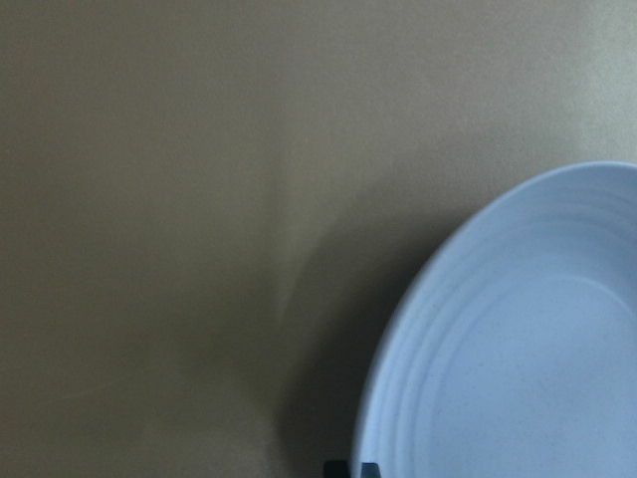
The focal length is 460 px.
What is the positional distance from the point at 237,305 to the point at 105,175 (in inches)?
2.41

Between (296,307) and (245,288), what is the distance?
0.02 m

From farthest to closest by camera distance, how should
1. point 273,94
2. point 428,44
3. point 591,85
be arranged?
point 591,85
point 428,44
point 273,94

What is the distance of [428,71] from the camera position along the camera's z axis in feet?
0.61

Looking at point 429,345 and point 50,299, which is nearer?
point 50,299

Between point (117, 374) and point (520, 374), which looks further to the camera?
point (520, 374)

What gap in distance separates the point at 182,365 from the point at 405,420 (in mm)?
81

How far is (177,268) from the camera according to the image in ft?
0.52

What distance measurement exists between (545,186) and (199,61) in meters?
0.13

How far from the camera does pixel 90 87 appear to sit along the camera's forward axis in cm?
14.6

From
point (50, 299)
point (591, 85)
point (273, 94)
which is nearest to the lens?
point (50, 299)

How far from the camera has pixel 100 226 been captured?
0.488ft

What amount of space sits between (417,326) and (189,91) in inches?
4.44

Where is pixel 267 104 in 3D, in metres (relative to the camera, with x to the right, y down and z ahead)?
(-0.018, -0.049, 0.165)

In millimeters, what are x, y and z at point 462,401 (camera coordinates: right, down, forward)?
(54, 61, 176)

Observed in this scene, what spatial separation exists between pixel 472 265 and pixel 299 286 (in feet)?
0.21

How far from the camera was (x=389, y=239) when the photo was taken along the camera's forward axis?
18.3 cm

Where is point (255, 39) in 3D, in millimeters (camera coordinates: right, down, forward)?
(-22, -71, 163)

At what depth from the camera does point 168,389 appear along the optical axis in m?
0.16

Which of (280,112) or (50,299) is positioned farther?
(280,112)

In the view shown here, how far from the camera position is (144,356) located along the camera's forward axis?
15.4cm

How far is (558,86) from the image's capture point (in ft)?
0.69

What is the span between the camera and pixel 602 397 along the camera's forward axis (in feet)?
0.65
